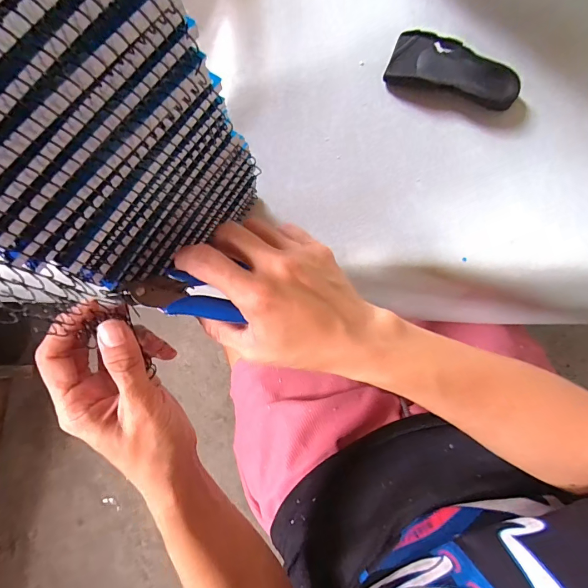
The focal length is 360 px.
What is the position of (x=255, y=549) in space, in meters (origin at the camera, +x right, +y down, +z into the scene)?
(-0.029, 0.194, 0.273)

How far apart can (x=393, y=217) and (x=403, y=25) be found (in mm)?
200

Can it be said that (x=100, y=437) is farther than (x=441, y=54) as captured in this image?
No

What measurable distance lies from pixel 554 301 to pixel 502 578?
0.25 m

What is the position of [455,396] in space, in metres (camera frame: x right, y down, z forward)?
(0.098, 0.063, 0.220)

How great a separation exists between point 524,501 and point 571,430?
8.0cm

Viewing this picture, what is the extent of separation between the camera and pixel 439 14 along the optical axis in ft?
1.19

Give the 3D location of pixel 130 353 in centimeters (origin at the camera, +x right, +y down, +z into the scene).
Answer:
(-9.4, 3.4, 20.8)

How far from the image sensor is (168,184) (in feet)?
0.69

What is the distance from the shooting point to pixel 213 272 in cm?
19.7

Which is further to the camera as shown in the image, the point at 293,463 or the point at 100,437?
the point at 293,463

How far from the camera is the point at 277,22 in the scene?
0.36 meters

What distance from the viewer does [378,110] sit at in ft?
1.11

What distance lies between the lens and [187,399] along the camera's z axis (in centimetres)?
106.1

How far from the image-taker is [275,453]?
406 mm

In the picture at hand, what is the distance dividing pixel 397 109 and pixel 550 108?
0.14 meters

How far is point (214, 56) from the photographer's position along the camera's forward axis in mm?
350

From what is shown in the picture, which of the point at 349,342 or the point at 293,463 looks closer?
the point at 349,342

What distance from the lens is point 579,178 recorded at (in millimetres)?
324

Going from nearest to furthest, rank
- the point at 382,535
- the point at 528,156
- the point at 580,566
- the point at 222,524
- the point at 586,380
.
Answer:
the point at 580,566
the point at 222,524
the point at 382,535
the point at 528,156
the point at 586,380

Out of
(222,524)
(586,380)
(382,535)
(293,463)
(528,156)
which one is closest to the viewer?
(222,524)

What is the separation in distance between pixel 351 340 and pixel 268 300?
0.188ft

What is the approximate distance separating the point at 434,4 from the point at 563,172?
0.705ft
